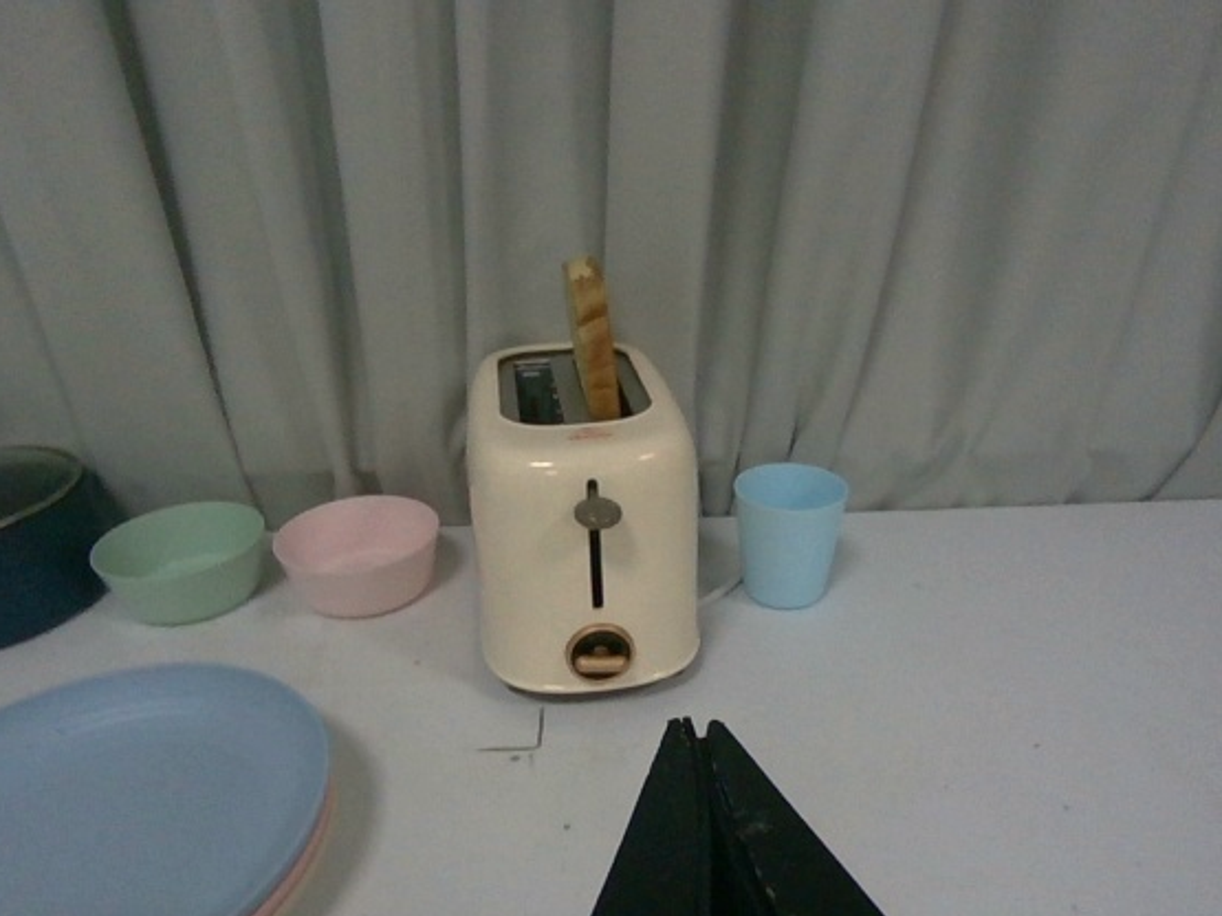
> Would taping a card over the right half of the image leave the blue plate at [95, 831] mostly uncovered?
yes
> Panning which way, right or left, would be a mistake if you want the blue plate at [95, 831] centred in the shot?
right
